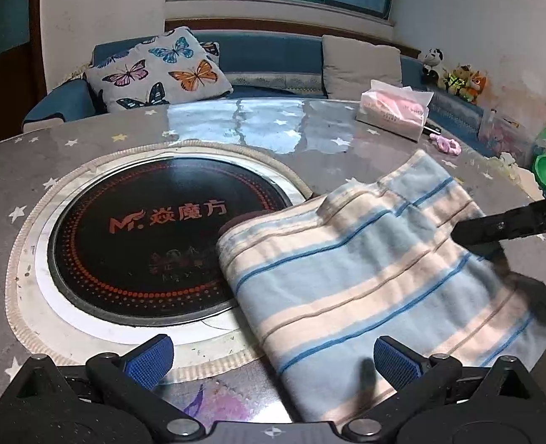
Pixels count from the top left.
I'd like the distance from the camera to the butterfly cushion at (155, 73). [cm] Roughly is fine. 128 cm
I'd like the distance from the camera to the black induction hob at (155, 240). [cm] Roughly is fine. 25 cm
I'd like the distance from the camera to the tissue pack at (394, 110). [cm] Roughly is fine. 50 cm
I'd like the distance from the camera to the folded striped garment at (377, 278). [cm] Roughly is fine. 20 cm
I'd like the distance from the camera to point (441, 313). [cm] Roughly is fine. 18 cm
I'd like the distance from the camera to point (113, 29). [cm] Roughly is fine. 142 cm
